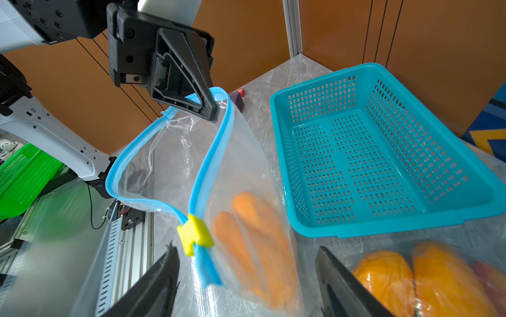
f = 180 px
Prompt: Would the gripper have to move left or right to meet the teal basket seen at <378, 171>? Format: JSON
Response: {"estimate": "right"}

Prompt: Along the gripper's pointing direction, how far is the fingertip plane from the teal basket seen at <378, 171>, in millimeters? No need to be exact. Format: JSON
Response: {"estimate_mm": 258}

